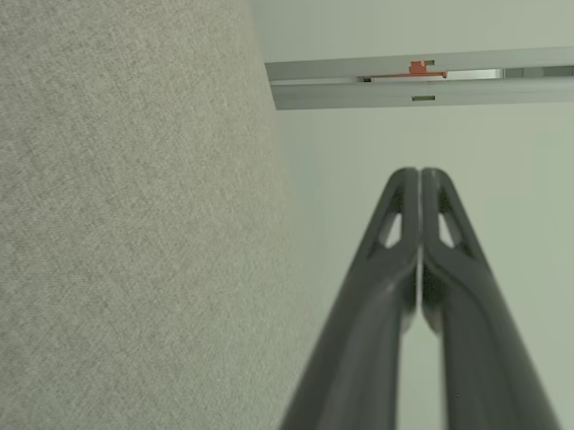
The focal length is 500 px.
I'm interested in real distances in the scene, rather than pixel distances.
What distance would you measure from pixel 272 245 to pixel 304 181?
0.448 m

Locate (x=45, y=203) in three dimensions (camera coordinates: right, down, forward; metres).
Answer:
(-0.086, -0.005, 0.203)

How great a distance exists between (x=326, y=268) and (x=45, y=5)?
2.654 feet

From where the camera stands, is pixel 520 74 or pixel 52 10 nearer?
pixel 52 10

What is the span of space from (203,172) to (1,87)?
138mm

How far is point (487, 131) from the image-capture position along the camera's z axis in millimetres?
721

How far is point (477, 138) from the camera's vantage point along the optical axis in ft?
2.406

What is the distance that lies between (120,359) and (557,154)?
702 millimetres

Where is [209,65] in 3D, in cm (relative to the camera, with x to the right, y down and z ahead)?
(-4.7, -9.3, 31.7)

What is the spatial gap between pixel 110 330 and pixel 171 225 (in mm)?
62

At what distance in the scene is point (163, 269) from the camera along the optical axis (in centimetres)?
27.3

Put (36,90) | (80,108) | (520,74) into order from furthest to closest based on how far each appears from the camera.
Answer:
(520,74)
(80,108)
(36,90)

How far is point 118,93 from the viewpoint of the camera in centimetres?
23.7

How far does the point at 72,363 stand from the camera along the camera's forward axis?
21.9cm

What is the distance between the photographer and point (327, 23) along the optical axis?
2.265ft

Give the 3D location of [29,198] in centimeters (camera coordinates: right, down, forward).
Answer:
(-8.8, -0.7, 19.6)

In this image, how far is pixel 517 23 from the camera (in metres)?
0.618

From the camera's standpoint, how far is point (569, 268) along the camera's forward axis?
845mm

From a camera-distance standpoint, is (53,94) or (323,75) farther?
(323,75)

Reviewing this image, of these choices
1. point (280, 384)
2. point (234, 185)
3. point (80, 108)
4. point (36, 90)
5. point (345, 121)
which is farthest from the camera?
point (345, 121)

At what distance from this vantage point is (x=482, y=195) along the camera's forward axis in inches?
31.27
